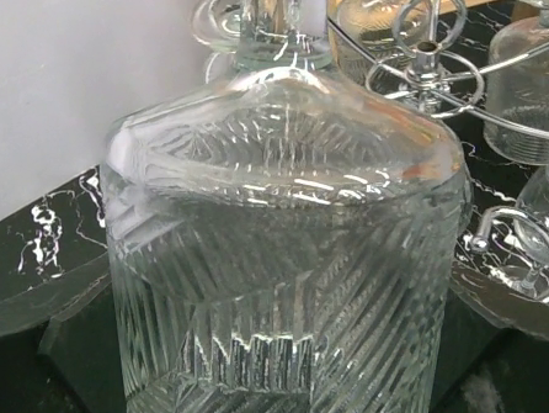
Looking at this photo, is the spot at (115, 102) or the spot at (251, 392) farther from where the picture was taken?
Answer: spot at (115, 102)
How much further away from here is the spot at (65, 194) than the spot at (271, 175)? In millimeters, please. No need to be exact.
Answer: 588
Estimate how far from the lens the spot at (179, 208) is. In millimeters, please. No need to be exact.
Answer: 71
How far into the scene is the spot at (469, 312), counting from the camera? In millimeters, please. No need to be exact.
Answer: 91
Check whether the distance from the camera to the spot at (454, 365) exceeds 200 mm. True or false?
Answer: false
